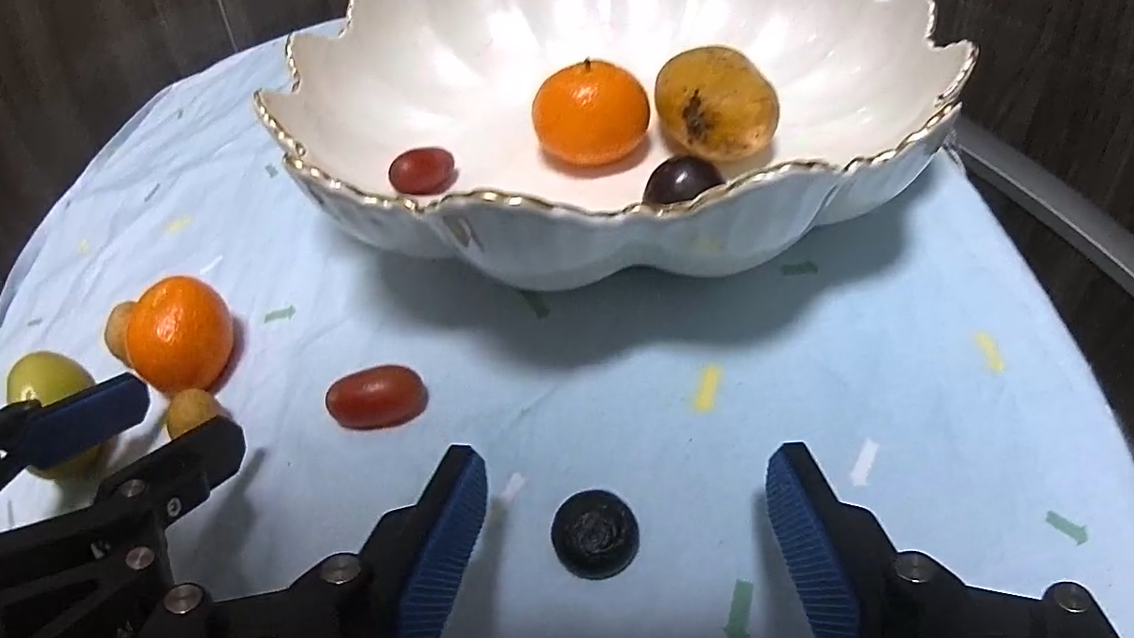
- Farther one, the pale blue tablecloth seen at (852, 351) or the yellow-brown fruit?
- The yellow-brown fruit
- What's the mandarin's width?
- 4.5 cm
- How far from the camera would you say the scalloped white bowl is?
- 12.7 cm
